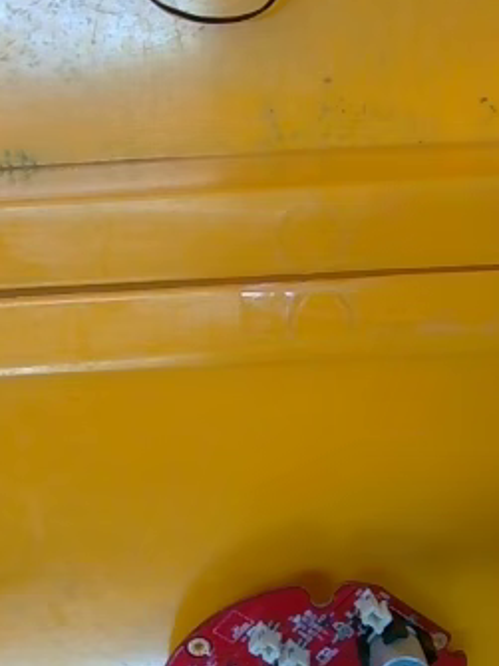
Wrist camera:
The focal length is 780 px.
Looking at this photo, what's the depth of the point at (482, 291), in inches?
Its depth is about 5.3in.

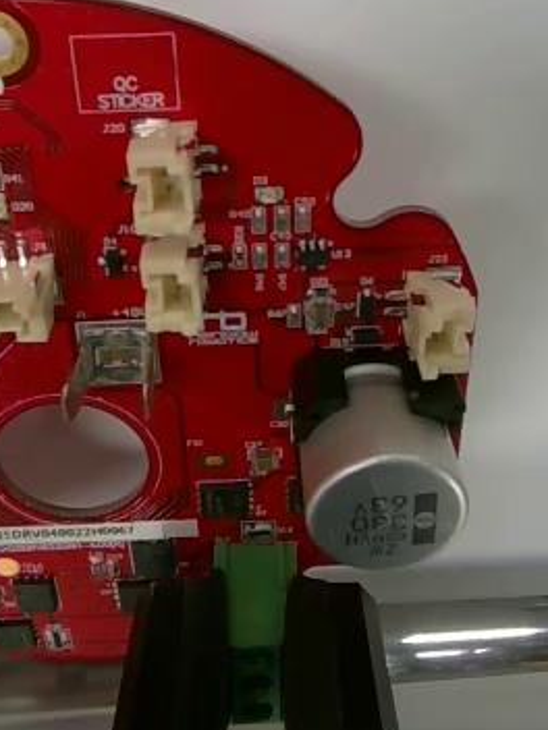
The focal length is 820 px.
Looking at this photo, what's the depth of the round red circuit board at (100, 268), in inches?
Its depth is about 3.9in.

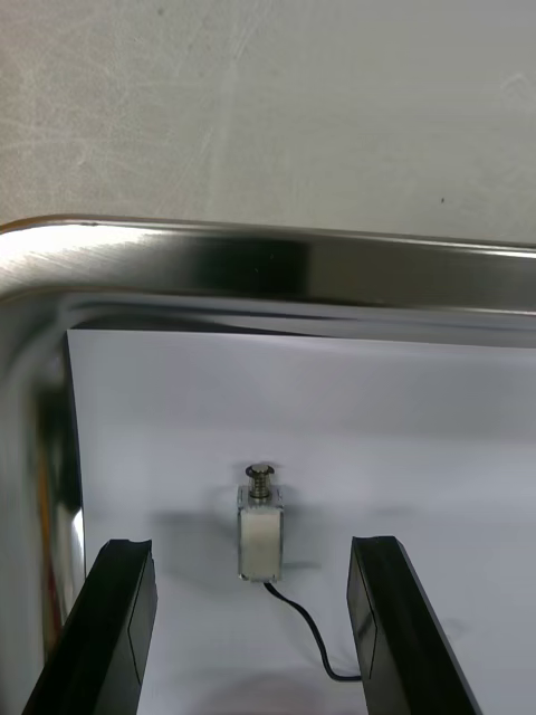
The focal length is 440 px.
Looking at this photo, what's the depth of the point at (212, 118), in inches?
Its depth is about 3.7in.

